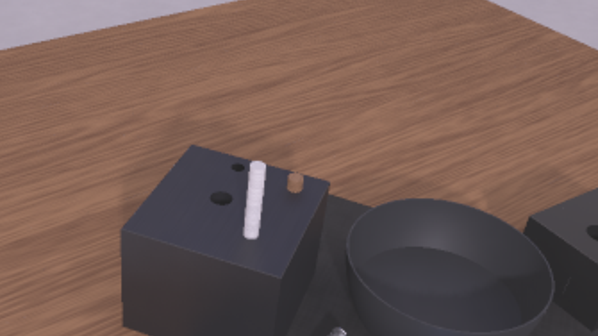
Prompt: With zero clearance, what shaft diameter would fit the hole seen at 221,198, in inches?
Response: approximately 0.5 inches

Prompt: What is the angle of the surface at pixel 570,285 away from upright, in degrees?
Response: approximately 0°

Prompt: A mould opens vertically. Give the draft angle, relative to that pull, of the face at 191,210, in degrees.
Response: approximately 90°

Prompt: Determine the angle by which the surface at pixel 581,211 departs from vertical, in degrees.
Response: approximately 90°

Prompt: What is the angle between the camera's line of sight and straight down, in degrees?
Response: approximately 57°

